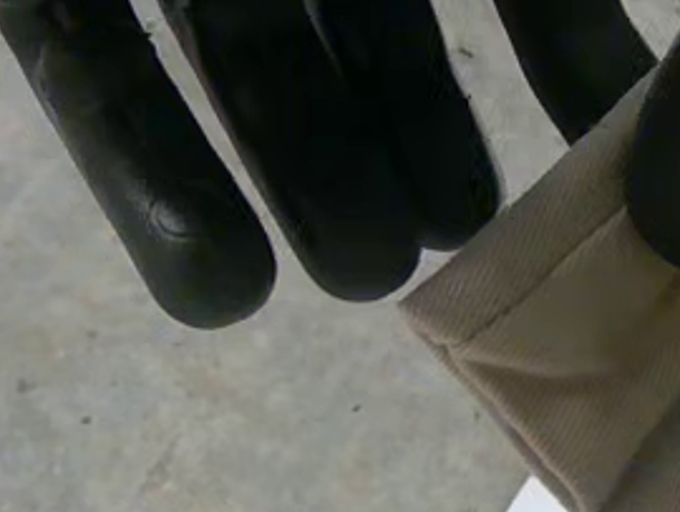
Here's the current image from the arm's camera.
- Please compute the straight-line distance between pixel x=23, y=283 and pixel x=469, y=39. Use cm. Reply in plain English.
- Measured in 3D, the distance from pixel x=23, y=283 to pixel x=469, y=39 is 24.7 centimeters.
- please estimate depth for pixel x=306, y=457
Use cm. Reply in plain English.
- In this image, the depth of pixel x=306, y=457 is roughly 46.0 centimeters.
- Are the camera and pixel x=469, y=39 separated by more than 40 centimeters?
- Yes
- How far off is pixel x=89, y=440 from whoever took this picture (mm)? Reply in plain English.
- Pixel x=89, y=440 lies at roughly 449 millimeters from the camera.
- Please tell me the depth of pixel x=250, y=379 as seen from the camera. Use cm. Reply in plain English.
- The distance between the lens and pixel x=250, y=379 is 46.4 centimeters.
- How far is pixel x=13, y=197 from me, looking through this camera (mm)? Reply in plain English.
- The distance from the camera to pixel x=13, y=197 is 466 millimeters.
